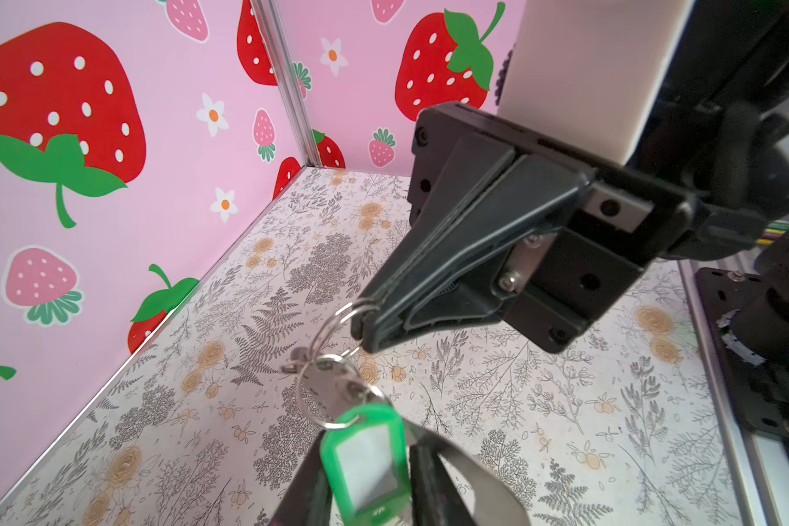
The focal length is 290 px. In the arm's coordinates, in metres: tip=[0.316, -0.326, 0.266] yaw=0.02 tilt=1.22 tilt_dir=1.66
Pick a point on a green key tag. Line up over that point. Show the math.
Green key tag: at (363, 450)
Spot straight below the gripper: (370, 446)
Gap right in the picture ≈ 0.002 m
Gap up in the picture ≈ -0.006 m
Picture right, in the arm's axes = (cos(yaw), sin(yaw)) = (cos(0.02), sin(0.02)) = (1.000, 0.020)
Picture up, in the arm's axes = (-sin(yaw), cos(yaw)) = (-0.020, 1.000)
Move = gap right · picture right + gap up · picture up = 0.002 · (1.000, 0.020) + (-0.006) · (-0.020, 1.000) = (0.002, -0.006) m
Target = tip + move = (0.316, -0.326) + (0.002, -0.006) = (0.318, -0.332) m
Length of the move = √(0.002² + (-0.006)²) = 0.006 m
Lined up before moving (within 0.02 m)? 0.006 < 0.02, so yes
